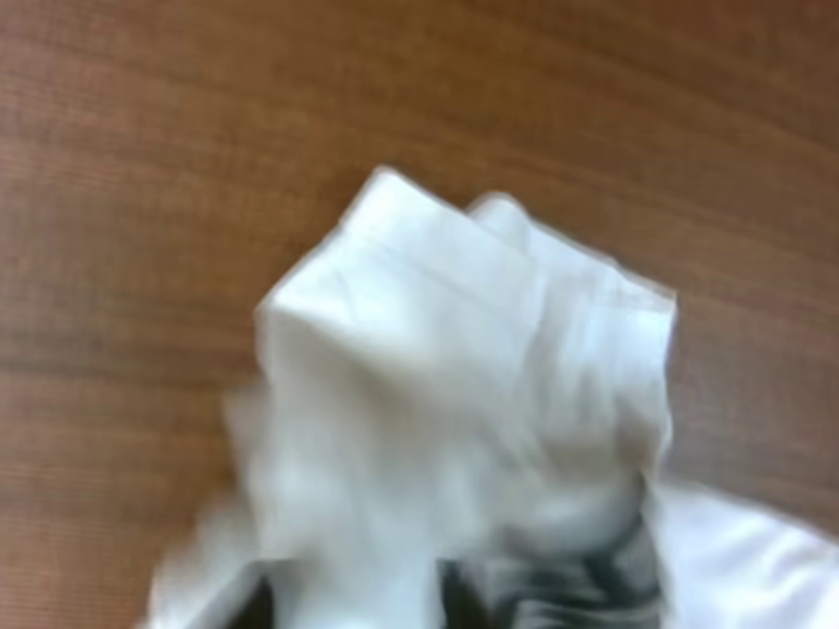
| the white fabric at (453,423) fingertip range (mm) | 130 |
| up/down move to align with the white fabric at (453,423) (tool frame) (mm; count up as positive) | -44 |
